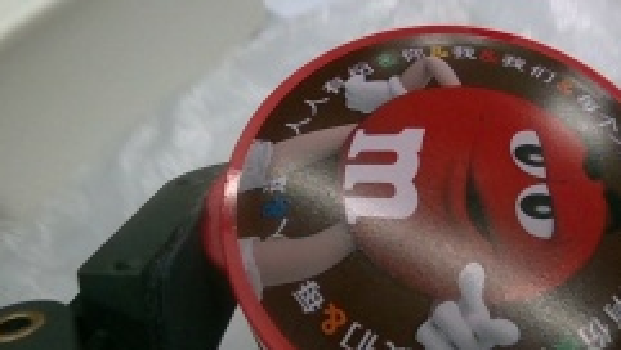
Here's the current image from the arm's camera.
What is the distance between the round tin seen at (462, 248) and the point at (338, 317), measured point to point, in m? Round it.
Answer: 0.02
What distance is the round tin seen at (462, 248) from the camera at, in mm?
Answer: 71
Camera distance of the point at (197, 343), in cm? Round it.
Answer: 8
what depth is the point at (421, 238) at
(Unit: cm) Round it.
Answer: 7
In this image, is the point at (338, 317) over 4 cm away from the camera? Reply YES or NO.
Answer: YES
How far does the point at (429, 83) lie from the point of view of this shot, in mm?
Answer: 86
